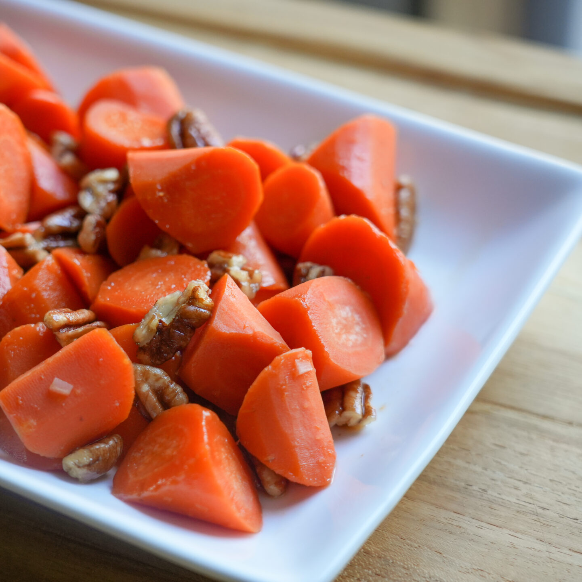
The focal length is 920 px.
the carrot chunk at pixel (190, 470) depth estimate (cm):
19
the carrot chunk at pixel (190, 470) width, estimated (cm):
3
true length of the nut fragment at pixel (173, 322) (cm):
2
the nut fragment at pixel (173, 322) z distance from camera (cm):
21
